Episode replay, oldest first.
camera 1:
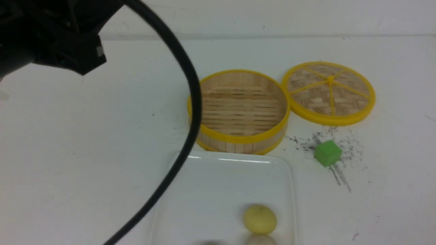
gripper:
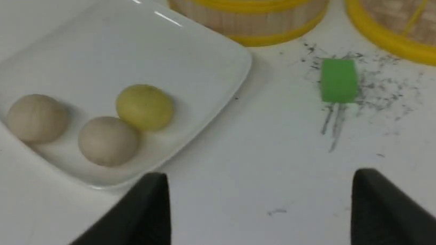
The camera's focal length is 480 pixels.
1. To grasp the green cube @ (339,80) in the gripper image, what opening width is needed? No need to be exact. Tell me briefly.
0.04 m wide.
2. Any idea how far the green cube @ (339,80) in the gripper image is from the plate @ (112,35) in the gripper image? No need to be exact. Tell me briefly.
0.28 m
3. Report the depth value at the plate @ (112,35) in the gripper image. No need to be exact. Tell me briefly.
0.60 m, roughly.
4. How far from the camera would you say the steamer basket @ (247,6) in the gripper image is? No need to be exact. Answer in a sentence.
Its depth is about 0.55 m.
